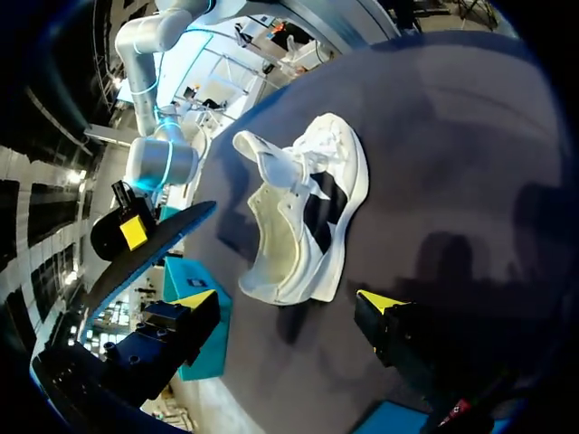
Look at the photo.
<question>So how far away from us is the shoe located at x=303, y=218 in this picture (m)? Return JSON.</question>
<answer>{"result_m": 0.20}</answer>
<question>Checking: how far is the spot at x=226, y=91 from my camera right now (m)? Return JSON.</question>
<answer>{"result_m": 2.96}</answer>
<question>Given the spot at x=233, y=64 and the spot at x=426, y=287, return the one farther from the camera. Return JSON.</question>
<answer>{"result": "spot at x=233, y=64"}</answer>
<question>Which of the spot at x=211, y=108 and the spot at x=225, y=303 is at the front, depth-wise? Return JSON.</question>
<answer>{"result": "spot at x=225, y=303"}</answer>
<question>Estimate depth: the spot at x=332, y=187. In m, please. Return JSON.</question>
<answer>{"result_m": 0.22}</answer>
